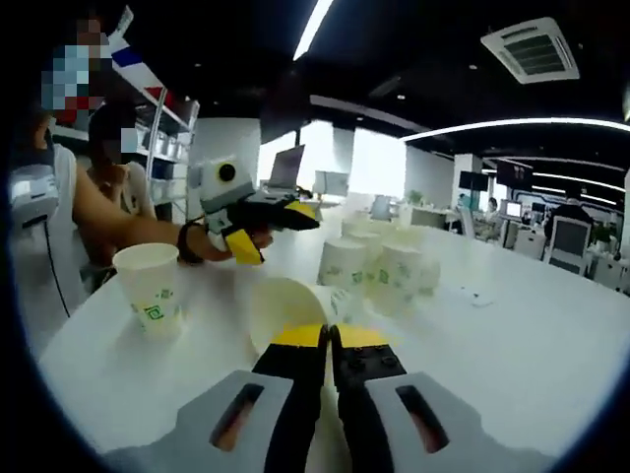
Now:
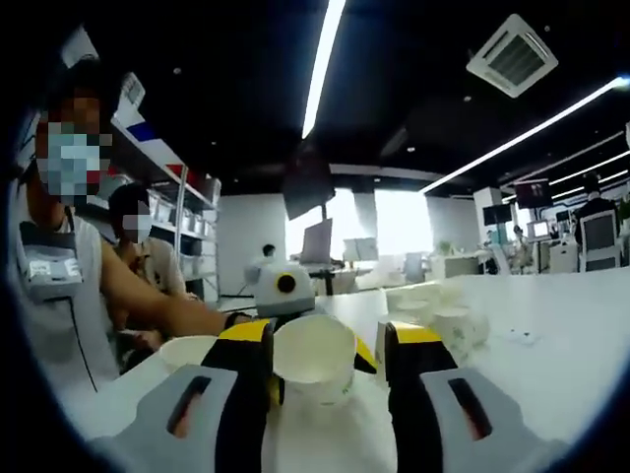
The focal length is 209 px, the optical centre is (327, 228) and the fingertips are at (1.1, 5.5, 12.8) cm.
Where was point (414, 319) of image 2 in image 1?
[361, 246]
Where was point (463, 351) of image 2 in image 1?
[407, 290]
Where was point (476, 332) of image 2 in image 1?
[424, 277]
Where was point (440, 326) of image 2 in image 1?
[386, 260]
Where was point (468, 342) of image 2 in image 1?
[413, 283]
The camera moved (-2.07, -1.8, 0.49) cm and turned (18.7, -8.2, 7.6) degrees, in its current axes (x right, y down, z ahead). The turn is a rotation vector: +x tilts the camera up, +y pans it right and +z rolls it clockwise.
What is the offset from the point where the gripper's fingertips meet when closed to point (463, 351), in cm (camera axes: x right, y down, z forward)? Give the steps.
Same point in image 1: (407, 290)
Lens distortion: too large to triangulate
Depth by eye ≈ 17.5 cm
Right of the camera ≈ 16.0 cm
Down from the camera ≈ 14.4 cm
Offset = (right, down, depth) − fingertips = (16.0, 14.4, 17.5) − (1.1, 5.5, 12.8) = (14.9, 8.9, 4.7) cm
Between the fingers? no
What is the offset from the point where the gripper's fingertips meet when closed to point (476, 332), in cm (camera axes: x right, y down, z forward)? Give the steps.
Same point in image 1: (424, 277)
Lens distortion: too large to triangulate
Depth by eye ≈ 21.1 cm
Right of the camera ≈ 21.1 cm
Down from the camera ≈ 14.7 cm
Offset = (right, down, depth) − fingertips = (21.1, 14.7, 21.1) − (1.1, 5.5, 12.8) = (20.0, 9.2, 8.3) cm
Between the fingers? no
